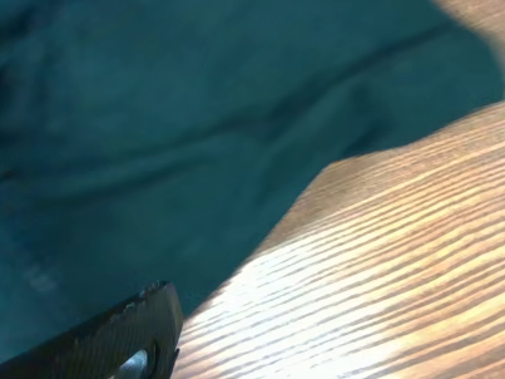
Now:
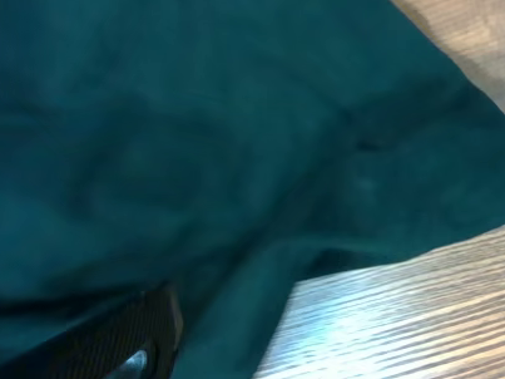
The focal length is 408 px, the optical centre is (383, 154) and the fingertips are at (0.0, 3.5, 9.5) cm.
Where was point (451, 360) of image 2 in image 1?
[441, 209]
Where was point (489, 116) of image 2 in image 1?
[459, 37]
